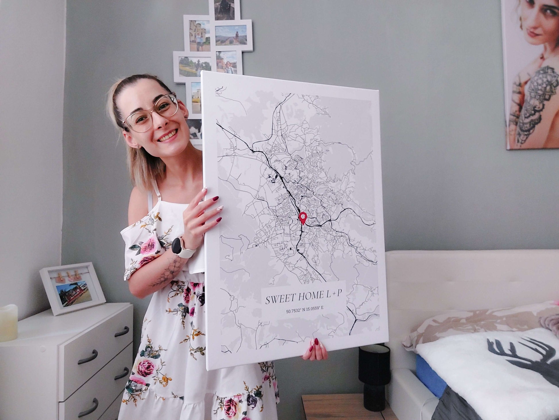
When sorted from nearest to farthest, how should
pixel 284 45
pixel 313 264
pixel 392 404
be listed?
pixel 313 264, pixel 392 404, pixel 284 45

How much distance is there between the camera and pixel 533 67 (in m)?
1.79

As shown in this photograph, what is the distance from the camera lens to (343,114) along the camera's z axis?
107 cm

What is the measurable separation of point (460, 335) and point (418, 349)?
0.16 m

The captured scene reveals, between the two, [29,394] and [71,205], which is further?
[71,205]

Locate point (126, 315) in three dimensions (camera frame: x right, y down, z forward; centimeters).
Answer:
(-68, 47, 162)

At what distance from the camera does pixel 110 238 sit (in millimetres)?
1731

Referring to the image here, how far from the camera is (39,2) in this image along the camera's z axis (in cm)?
156

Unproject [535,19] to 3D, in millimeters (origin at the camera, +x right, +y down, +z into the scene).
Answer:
(1267, -940, 1789)

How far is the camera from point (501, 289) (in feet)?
5.25

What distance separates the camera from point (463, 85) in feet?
5.96

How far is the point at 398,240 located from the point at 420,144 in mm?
493

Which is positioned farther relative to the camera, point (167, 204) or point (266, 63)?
point (266, 63)

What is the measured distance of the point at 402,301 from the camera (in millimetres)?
1602

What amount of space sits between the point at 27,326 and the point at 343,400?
1350 mm

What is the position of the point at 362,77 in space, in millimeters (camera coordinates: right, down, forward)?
(412, -657, 1794)

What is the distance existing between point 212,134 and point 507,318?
135cm

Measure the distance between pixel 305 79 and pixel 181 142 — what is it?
0.93 meters

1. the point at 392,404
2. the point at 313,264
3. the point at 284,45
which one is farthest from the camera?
the point at 284,45

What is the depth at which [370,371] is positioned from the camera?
1493mm

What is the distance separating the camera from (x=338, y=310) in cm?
102

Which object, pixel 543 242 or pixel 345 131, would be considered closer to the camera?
pixel 345 131

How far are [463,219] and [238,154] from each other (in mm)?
1346
